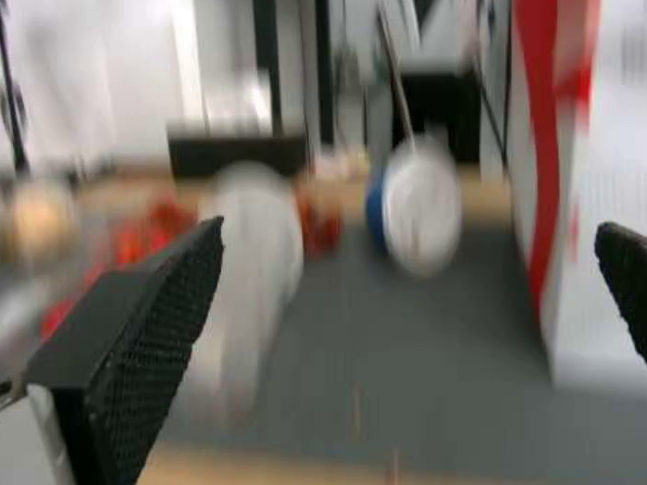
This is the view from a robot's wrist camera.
- the spot at pixel (370, 7) depth from viewpoint: 2627 mm
- viewer distance to the spot at pixel (224, 28): 972 mm
- depth to the spot at pixel (188, 12): 867 mm
- lens-to-spot at pixel (233, 448) distance: 287 mm
- the spot at pixel (552, 264) depth value: 292 mm
- the spot at pixel (87, 352)-to-spot at pixel (328, 92) depth gap: 1414 mm
